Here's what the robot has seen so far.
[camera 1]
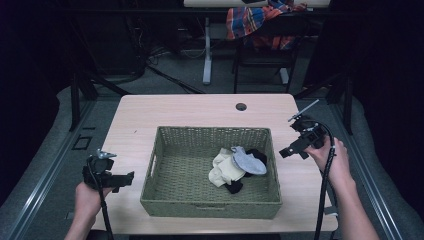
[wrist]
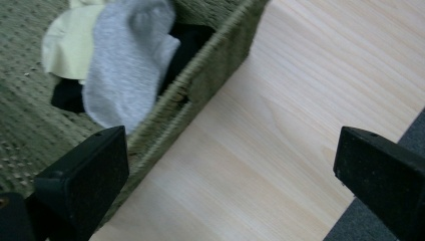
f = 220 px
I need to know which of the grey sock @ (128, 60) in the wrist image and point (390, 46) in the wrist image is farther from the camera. The farther one is point (390, 46) in the wrist image.
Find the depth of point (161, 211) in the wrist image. I'd say 9.7 inches.
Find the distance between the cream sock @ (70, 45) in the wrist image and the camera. Estimated at 8.7 inches.
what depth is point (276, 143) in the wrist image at I'd say 9.5 inches.
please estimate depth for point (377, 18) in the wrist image About 9.5 inches from the camera.
